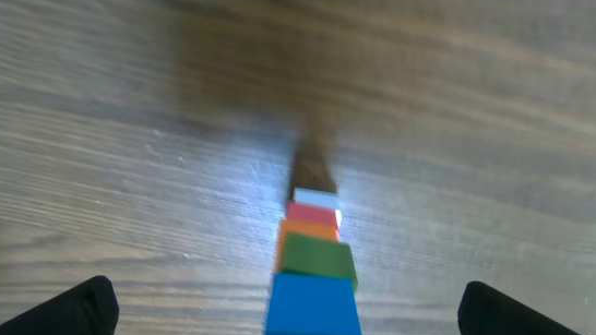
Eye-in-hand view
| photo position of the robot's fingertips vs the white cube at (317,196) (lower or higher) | lower |
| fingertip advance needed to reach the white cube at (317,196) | 0.106 m |
